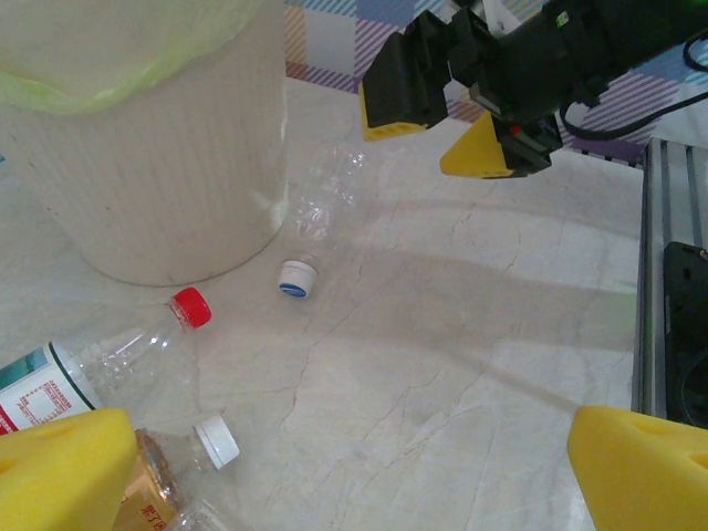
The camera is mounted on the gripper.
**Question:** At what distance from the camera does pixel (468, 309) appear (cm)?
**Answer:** Its depth is about 38.8 cm.

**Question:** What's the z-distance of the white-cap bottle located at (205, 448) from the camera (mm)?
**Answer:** Roughly 263 mm.

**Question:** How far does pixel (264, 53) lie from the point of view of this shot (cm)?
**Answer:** The depth is 28.8 cm.

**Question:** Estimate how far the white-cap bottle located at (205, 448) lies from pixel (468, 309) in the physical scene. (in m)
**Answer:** approx 0.243 m

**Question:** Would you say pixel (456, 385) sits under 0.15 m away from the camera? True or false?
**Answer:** False.

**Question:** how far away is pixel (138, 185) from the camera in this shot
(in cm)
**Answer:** 29.7 cm from the camera.

